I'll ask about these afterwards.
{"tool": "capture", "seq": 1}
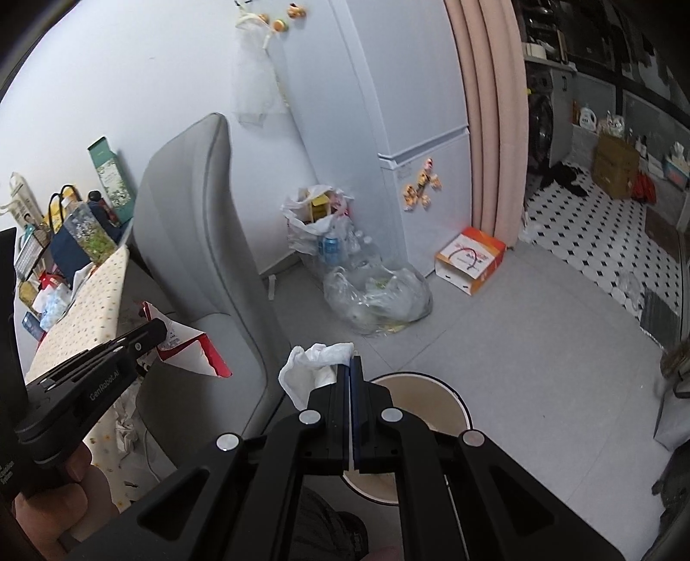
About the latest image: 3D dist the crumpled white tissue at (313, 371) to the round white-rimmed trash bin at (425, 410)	49.2 cm.
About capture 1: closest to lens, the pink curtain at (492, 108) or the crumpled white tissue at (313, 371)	The crumpled white tissue.
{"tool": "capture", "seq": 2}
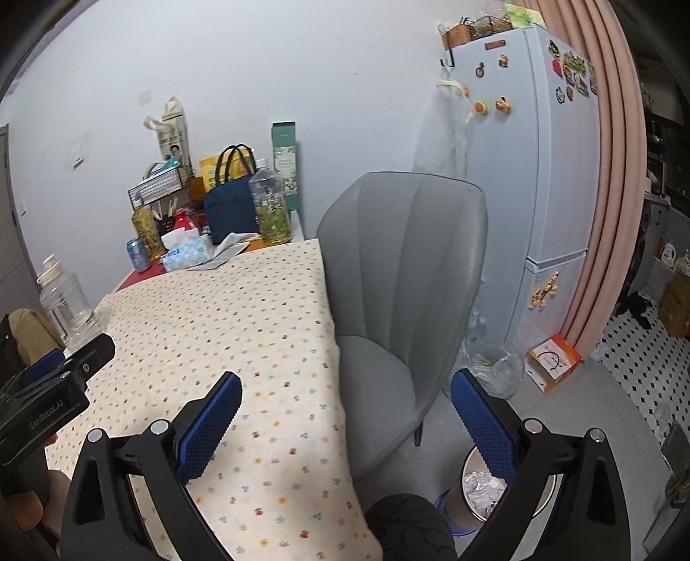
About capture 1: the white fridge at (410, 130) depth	65.2 cm.
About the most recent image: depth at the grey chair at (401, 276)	62.9 cm.
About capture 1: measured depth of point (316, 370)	13.3 cm.
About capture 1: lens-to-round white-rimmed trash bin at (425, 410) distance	53.1 cm.
